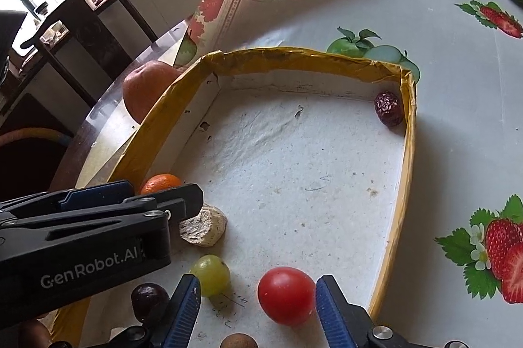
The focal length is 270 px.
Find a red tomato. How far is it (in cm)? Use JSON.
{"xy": [287, 295], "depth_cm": 12.9}
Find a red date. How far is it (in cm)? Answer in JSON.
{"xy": [389, 109], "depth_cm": 16.4}
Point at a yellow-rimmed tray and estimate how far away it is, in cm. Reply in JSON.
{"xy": [409, 154], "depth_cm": 12.4}
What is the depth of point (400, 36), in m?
0.196
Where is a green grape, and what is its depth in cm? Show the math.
Location: (210, 273)
Edge pixels: (201, 257), (222, 294)
Size in pixels = √((222 - 201)² + (294 - 257)²) = 43 px
Actual size ≈ 2.6 cm
Distance from the camera = focal length · actual size / size in pixels = 270 · 2.6 / 43 = 16.3 cm
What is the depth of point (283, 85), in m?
0.220
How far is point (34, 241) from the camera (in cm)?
5.5
